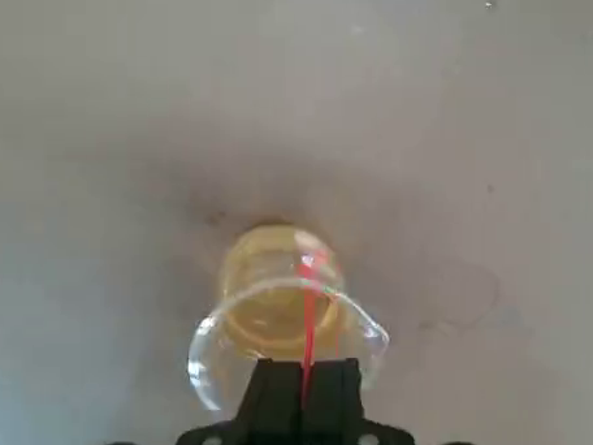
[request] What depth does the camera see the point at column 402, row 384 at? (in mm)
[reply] 325
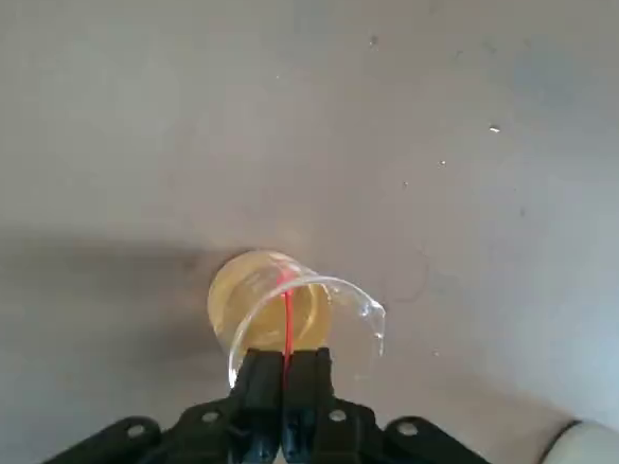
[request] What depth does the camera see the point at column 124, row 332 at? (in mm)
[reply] 249
